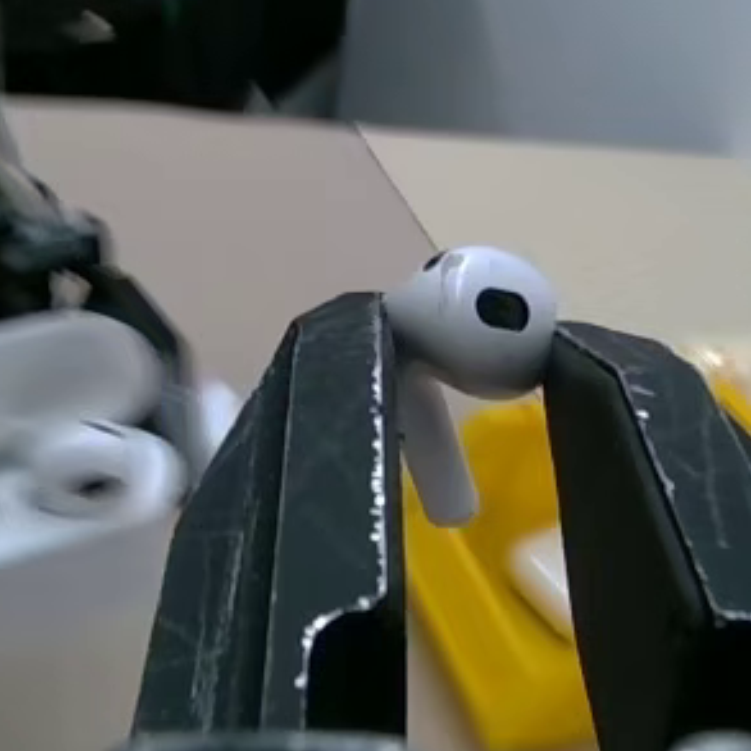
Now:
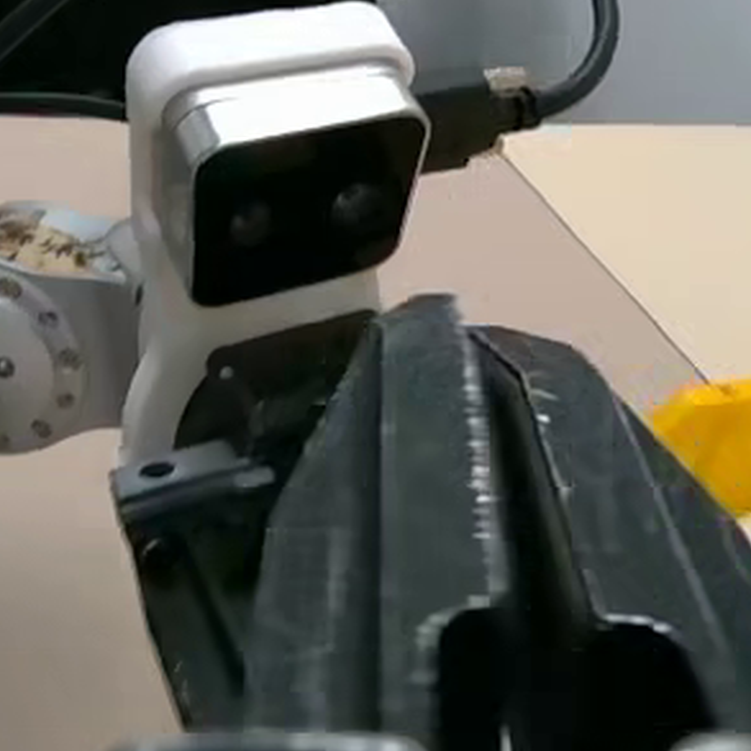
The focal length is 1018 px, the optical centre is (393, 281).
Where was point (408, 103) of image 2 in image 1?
moved
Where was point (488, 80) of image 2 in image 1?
moved
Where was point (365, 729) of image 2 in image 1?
on the gripper
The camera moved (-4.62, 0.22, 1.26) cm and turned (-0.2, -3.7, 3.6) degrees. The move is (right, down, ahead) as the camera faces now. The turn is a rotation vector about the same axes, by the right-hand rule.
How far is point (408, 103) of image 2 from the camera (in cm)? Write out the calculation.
In image 1: it moved, so can't triangulate
Depth by eye: about 17.1 cm
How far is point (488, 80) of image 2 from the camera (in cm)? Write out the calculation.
In image 1: it moved, so can't triangulate
Depth by eye: about 20.5 cm
